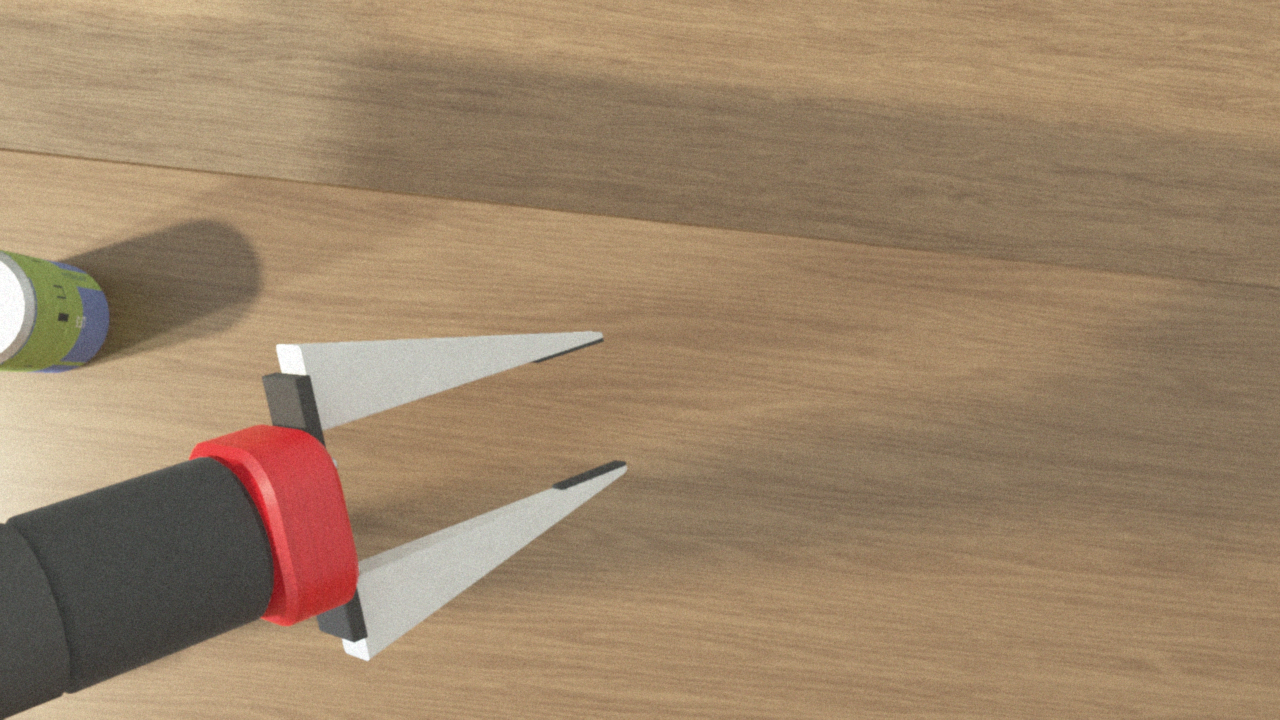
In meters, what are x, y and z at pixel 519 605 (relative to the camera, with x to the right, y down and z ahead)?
(-0.072, 0.148, 0.922)

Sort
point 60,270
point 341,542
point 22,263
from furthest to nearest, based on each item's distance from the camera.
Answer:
point 60,270, point 22,263, point 341,542

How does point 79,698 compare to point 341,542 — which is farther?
point 79,698

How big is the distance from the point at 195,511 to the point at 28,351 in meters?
0.430

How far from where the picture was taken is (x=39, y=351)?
83.6 centimetres

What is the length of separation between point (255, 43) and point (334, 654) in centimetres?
92.0

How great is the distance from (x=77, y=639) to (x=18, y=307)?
43.5 centimetres

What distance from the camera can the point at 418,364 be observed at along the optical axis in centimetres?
50.7

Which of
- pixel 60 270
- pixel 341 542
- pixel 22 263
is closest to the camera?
pixel 341 542

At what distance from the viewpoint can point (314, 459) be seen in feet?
1.513

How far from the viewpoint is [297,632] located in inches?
36.28

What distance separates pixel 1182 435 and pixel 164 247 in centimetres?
62.4

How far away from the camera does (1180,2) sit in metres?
1.649

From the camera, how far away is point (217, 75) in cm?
164.6

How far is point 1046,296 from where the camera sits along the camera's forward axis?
92.6cm

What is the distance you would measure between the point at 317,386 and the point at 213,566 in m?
0.068

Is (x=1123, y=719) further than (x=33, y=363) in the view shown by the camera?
Yes

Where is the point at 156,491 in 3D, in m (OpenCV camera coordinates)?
(-0.140, 0.038, 0.445)

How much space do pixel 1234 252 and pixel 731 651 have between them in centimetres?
97.2

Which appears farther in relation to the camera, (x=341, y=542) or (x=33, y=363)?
(x=33, y=363)

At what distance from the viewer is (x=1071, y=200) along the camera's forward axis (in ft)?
5.394

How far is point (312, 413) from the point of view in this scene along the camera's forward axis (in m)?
0.477

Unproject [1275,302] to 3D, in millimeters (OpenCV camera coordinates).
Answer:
(384, -35, 926)
